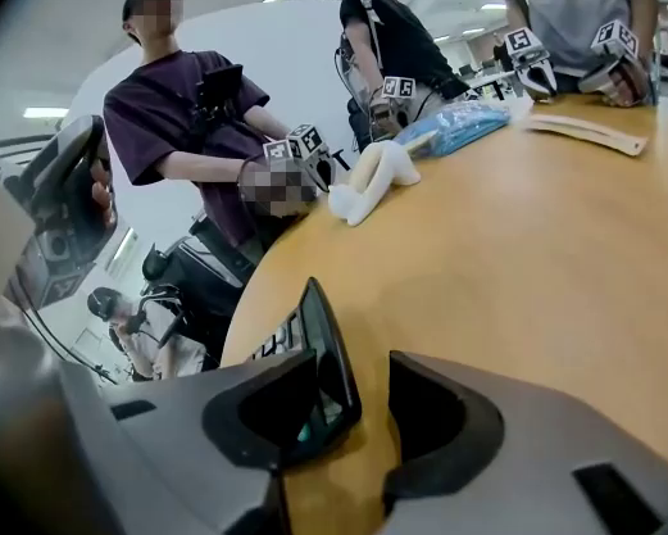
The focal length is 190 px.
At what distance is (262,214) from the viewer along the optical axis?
47.0 cm

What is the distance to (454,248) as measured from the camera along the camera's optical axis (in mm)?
141

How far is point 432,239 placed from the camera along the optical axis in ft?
0.538

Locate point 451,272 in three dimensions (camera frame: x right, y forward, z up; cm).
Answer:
(8.7, 12.8, -0.5)

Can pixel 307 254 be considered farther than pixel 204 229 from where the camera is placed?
No

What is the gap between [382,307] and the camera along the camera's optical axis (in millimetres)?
149

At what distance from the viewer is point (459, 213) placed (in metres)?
0.164

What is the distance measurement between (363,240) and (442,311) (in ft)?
0.471

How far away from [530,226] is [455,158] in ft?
0.696

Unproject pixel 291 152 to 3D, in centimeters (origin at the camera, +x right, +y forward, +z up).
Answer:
(-10.7, 42.1, 27.5)

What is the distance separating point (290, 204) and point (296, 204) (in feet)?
0.061

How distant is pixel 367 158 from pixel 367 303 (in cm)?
22.6

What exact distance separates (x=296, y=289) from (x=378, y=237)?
11.2cm

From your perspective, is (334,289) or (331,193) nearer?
(334,289)

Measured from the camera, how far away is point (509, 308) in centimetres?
8.5

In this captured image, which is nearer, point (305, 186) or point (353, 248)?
point (353, 248)

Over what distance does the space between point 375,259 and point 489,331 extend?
128 millimetres

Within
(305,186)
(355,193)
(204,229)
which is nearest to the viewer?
(355,193)

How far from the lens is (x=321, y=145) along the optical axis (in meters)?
0.462

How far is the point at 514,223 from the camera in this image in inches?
4.50

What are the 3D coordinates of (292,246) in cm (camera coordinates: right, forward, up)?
(-8.3, 39.0, 4.1)

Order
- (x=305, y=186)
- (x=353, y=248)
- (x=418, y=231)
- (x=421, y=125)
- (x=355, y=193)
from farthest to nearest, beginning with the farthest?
1. (x=305, y=186)
2. (x=421, y=125)
3. (x=355, y=193)
4. (x=353, y=248)
5. (x=418, y=231)

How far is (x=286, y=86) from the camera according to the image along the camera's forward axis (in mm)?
1308
